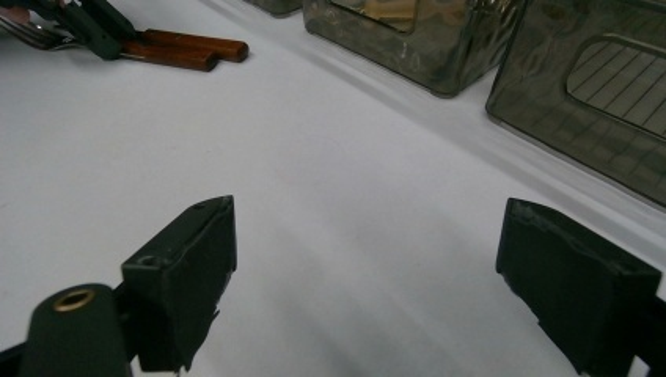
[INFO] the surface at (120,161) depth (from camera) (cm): 19.7
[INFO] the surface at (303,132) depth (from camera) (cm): 20.3
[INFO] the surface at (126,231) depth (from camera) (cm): 16.4
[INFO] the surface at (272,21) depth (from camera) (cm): 30.5
